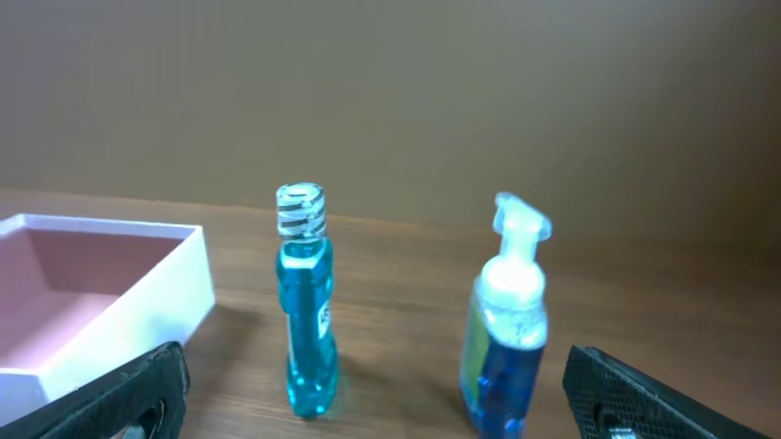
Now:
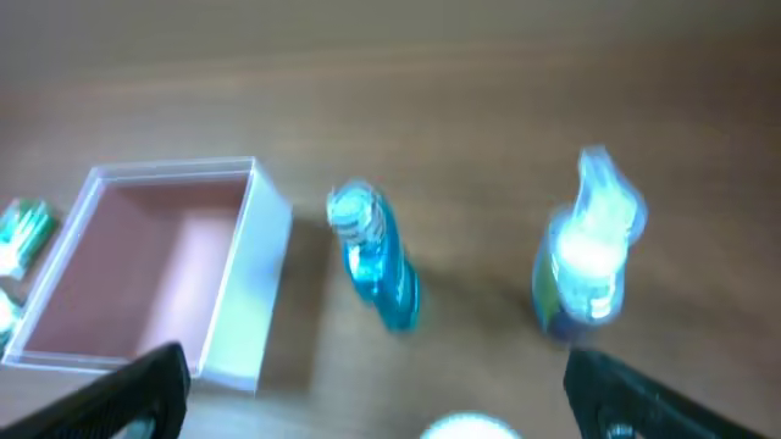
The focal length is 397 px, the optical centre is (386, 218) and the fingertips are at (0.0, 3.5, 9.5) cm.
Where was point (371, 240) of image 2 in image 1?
[310, 229]
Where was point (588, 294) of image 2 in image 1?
[515, 319]
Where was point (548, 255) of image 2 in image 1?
[476, 299]
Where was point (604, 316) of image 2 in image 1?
[534, 344]
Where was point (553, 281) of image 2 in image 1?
[480, 322]
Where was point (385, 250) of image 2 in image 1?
[320, 252]
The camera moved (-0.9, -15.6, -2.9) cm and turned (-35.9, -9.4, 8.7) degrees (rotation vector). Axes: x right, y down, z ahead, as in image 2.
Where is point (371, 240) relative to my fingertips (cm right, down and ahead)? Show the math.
Match in image 1: (310, 229)
Lens distortion: small
Corrected for the turn = (310, 229) rotated by (35.9, 9.4, -8.7) degrees = (351, -40)
Disparity in y = -40 - 240 = -280 px
Pixels from centre = -40 - 218 = -258 px
Depth = (focal length × move down - pixels from centre × move ahead) / disparity = (397 × (-15.6) - (-258) × (-2.9)) / (-280) = (-6193.2 - 748.2) / (-280) = -6941.4 / (-280) = 24.8 cm
Right of the camera = (x - centre x) × depth / focal length = (371 - 386) × 24.8 / 397 = -0.9 cm
Down from the camera = (y - centre y) × depth / focal length = (240 - 218) × 24.8 / 397 = 1.4 cm
From the fingertips = (right, down, depth) - fingertips = (-0.9, 1.4, 24.8) - (0.0, 3.5, 9.5) = (-0.9, -2.1, 15.3) cm
Between the fingers? no
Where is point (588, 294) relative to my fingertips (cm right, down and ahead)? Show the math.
Match in image 1: (515, 319)
Lens distortion: small
Corrected for the turn = (515, 319) rotated by (35.9, 9.4, -8.7) degrees = (599, 28)
Disparity in y = 28 - 294 = -266 px
Pixels from centre = 28 - 218 = -190 px
Depth = (focal length × move down - pixels from centre × move ahead) / disparity = (397 × (-15.6) - (-190) × (-2.9)) / (-266) = (-6193.2 - 551) / (-266) = -6744.2 / (-266) = 25.4 cm
Right of the camera = (x - centre x) × depth / focal length = (588 - 386) × 25.4 / 397 = 12.9 cm
Down from the camera = (y - centre y) × depth / focal length = (294 - 218) × 25.4 / 397 = 4.9 cm
From the fingertips = (right, down, depth) - fingertips = (12.9, 4.9, 25.4) - (0.0, 3.5, 9.5) = (12.9, 1.4, 15.9) cm
Between the fingers? no
